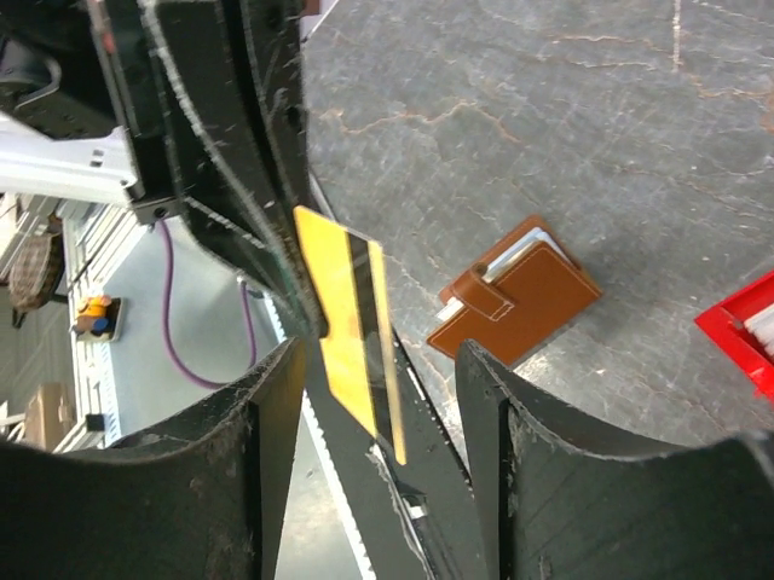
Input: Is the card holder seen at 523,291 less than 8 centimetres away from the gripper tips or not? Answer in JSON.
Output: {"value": false}
